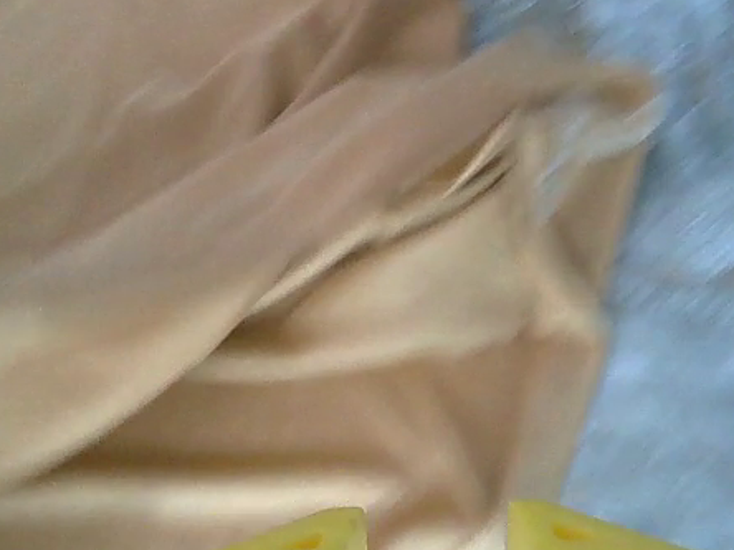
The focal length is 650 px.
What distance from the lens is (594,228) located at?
166mm

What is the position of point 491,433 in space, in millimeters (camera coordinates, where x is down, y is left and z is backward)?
(43, -34, -171)

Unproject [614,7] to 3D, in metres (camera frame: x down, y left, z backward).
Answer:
(-0.074, -0.068, -0.172)

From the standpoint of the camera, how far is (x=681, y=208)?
156 mm

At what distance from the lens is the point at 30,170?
0.923ft

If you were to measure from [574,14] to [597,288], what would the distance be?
0.257 ft

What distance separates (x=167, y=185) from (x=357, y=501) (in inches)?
5.14

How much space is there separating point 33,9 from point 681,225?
0.931ft

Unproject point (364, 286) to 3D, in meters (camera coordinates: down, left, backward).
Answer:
(0.003, 0.000, -0.183)

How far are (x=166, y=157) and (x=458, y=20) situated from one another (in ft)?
0.39

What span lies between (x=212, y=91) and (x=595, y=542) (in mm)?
210

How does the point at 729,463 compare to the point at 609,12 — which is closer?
the point at 729,463

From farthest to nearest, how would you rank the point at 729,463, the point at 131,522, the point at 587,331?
the point at 131,522 > the point at 587,331 > the point at 729,463

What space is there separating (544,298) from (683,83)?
0.07 meters

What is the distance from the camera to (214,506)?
209mm

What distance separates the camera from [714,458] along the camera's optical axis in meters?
0.14

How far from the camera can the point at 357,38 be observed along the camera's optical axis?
0.690ft

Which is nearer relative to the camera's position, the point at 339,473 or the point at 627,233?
the point at 627,233

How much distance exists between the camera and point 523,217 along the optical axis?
0.558ft

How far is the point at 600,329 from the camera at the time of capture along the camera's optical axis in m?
0.16

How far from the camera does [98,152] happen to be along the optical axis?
0.863 feet

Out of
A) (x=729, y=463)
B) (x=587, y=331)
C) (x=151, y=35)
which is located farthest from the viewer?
(x=151, y=35)

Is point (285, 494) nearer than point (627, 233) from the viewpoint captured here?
No
